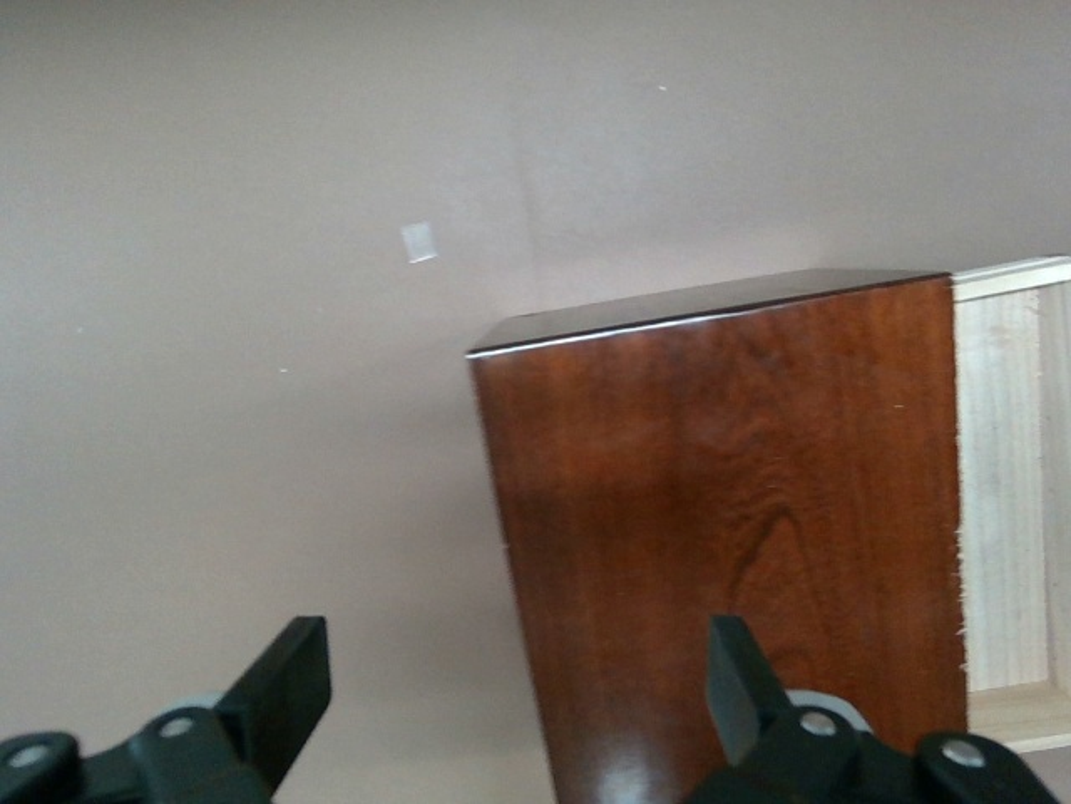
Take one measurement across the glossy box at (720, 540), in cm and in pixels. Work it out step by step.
Real size ≈ 25.4 cm
Edges: (510, 573), (960, 503)
Size in pixels = √((960 − 510)² + (573 − 503)²) = 455 px
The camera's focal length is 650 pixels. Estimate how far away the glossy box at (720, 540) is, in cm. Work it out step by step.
Depth = focal length × real size / size in pixels = 650 × 25.4 / 455 = 36.3 cm
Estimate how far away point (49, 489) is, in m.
0.600
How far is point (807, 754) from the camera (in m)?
0.098
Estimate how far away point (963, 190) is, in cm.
51.2
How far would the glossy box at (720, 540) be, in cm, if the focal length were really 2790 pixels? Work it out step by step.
Depth = focal length × real size / size in pixels = 2790 × 25.4 / 455 = 155.7 cm
